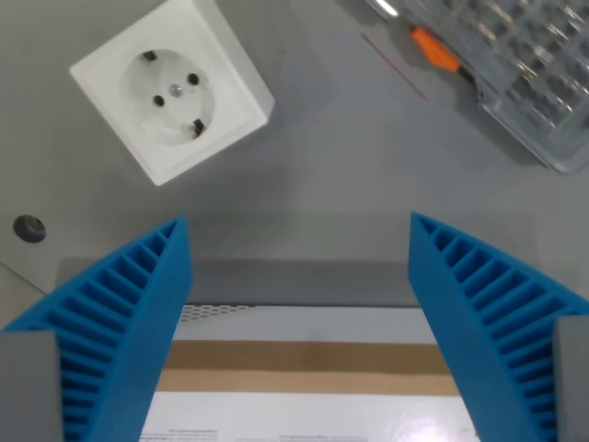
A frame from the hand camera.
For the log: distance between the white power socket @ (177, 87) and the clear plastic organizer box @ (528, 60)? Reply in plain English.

Best guess: 161 mm.

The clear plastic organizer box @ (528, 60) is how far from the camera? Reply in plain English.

Roughly 258 mm.

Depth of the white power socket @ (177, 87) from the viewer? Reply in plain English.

Depth: 250 mm.

